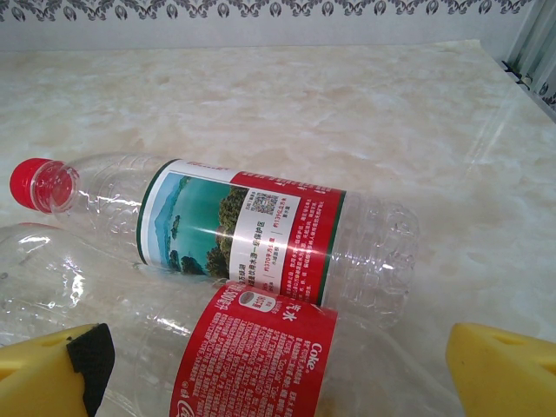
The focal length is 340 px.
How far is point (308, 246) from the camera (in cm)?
14.1
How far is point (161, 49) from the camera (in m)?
0.416
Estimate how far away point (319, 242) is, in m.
0.141
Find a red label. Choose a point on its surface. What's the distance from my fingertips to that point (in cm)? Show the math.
Where the fingertips would meet: pixel (280, 341), depth ≈ 9.3 cm
Red label: pixel (254, 362), depth ≈ 10.8 cm
Ahead = object depth − fingertip depth = 10.8 − 9.3 = 1.5 cm
Right of the fingertips ≈ -0.8 cm
Down from the fingertips ≈ 1.2 cm
Straight-line distance = √(ahead² + right² + down²) = √(1.5² + (-0.8)² + 1.2²) = 2.1 cm
